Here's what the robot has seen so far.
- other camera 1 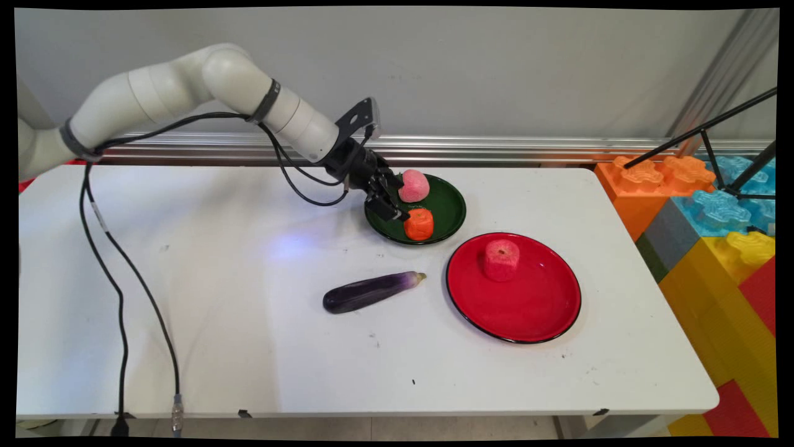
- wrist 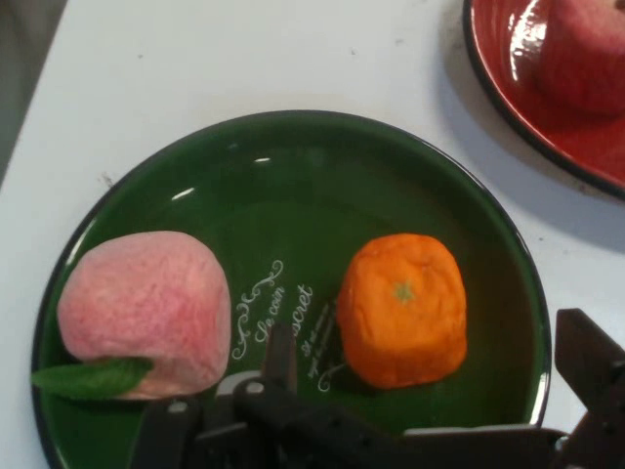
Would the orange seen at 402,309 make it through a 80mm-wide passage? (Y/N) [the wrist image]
Y.
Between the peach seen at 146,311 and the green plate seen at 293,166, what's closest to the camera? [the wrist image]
peach
